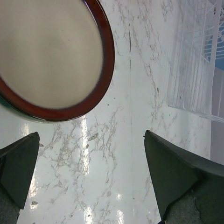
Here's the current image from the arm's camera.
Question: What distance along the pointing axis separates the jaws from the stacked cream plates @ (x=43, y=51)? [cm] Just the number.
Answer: 13.4

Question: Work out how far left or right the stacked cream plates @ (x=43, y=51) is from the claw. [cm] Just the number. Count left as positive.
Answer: +6.2

